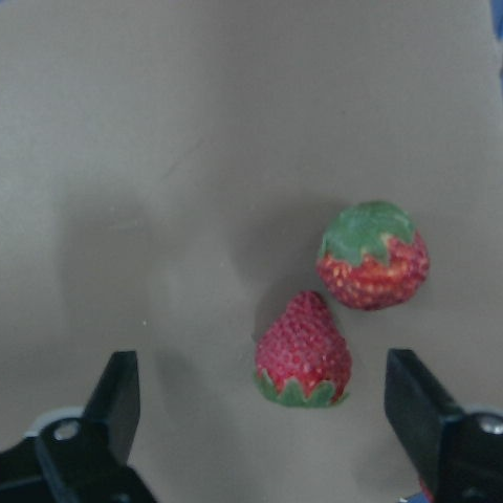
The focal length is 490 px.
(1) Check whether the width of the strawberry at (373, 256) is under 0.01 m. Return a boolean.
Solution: False
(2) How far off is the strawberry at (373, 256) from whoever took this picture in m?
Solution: 0.135
